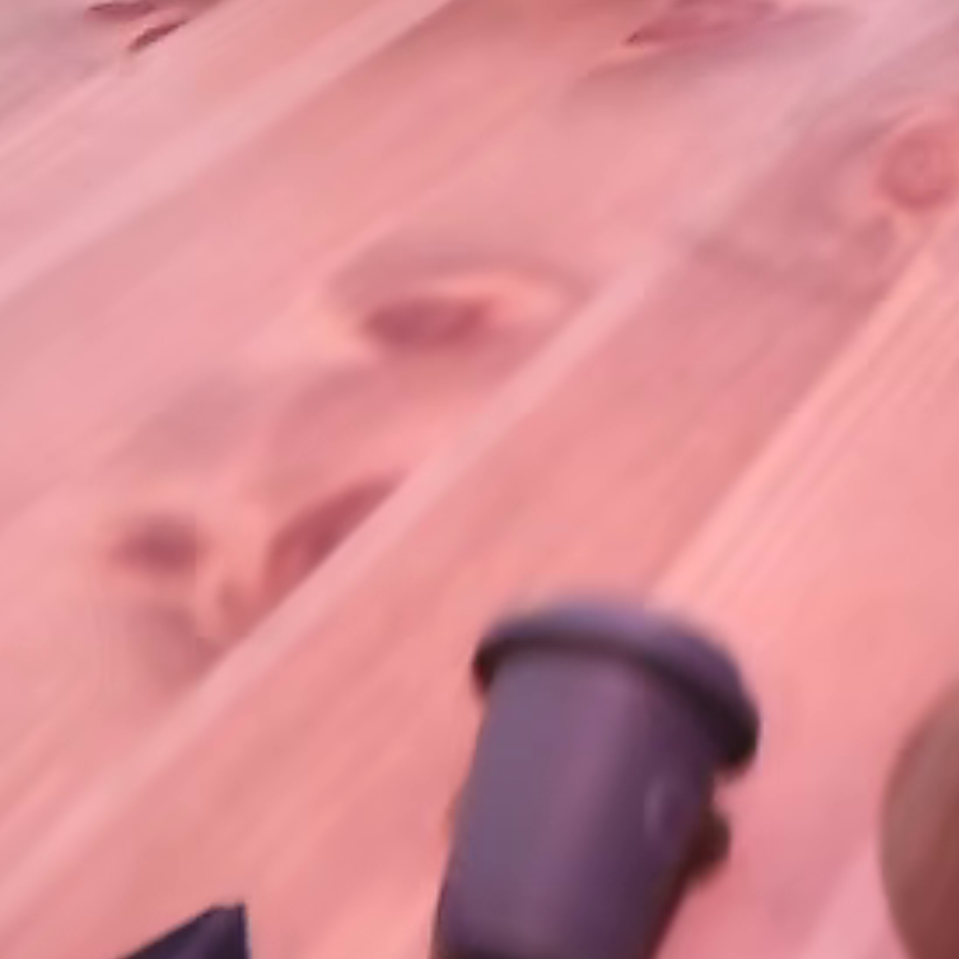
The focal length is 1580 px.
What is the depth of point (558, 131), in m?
0.33
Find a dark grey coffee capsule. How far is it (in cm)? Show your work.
Location: (617, 719)
Endpoints: (467, 790), (702, 826)
Apparent span = √((702 - 467)² + (826 - 790)²) = 238 px
Physical span ≈ 2.7 cm
Distance from the camera = focal length · physical span / apparent span = 1580 · 2.7 / 238 = 17.9 cm
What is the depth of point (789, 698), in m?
0.22
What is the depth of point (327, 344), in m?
0.28
